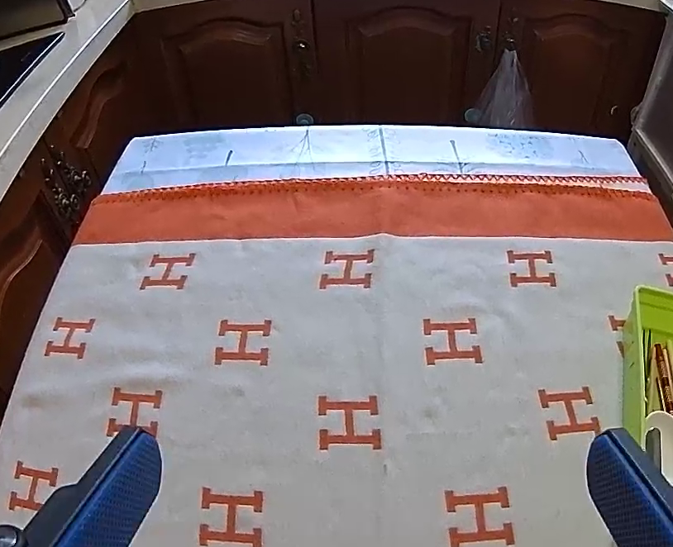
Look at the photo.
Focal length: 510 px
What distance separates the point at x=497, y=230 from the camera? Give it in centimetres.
48.6 centimetres, roughly.

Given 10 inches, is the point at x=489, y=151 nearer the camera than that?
no

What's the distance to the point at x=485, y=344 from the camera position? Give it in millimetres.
It's about 403 millimetres away.

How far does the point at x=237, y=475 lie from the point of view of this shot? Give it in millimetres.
About 343 millimetres.

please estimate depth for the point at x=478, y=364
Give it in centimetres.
It's roughly 39.1 centimetres from the lens.

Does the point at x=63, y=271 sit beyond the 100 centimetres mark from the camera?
no

